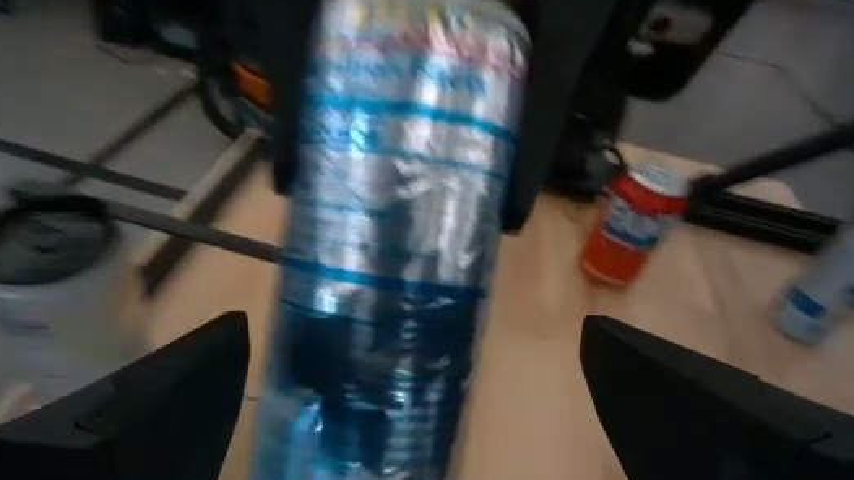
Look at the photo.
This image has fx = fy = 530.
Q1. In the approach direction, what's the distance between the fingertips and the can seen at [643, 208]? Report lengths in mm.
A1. ~372 mm

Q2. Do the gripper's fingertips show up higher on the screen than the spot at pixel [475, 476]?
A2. yes

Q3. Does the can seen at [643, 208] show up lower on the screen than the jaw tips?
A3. no

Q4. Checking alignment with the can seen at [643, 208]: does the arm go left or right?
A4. right

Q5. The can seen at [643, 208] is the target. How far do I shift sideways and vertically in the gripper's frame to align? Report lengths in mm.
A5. right: 230 mm, down: 72 mm

